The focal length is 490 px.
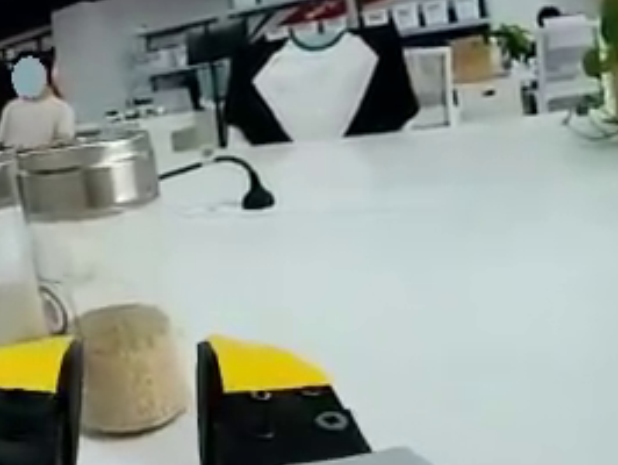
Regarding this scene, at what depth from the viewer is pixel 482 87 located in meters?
2.661

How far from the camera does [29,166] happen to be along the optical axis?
151 mm

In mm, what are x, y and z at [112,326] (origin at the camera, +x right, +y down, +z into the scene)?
(-70, 37, 171)

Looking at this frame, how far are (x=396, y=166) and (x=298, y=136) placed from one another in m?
0.513

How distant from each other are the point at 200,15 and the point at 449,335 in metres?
5.449

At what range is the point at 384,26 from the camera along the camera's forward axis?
1.131 meters

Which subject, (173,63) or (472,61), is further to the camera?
(173,63)

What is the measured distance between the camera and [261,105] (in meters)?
1.203

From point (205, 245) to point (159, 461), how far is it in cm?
29.1

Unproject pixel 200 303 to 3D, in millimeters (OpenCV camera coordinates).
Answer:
(-70, 49, 325)

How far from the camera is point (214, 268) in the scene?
390mm

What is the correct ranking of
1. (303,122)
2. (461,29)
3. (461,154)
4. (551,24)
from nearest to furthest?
1. (461,154)
2. (303,122)
3. (551,24)
4. (461,29)

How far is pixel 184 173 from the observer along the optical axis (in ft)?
2.858

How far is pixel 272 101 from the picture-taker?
47.18 inches

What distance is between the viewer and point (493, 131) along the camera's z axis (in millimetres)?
901

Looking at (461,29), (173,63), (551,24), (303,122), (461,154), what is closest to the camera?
(461,154)

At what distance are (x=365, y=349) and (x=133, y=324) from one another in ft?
0.410

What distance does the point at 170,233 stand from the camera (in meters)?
0.493

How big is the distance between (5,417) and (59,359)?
23 mm

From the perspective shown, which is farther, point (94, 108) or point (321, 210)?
point (94, 108)

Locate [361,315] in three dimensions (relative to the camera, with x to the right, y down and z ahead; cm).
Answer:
(3.3, 4.9, 29.0)

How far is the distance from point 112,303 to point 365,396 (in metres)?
0.118
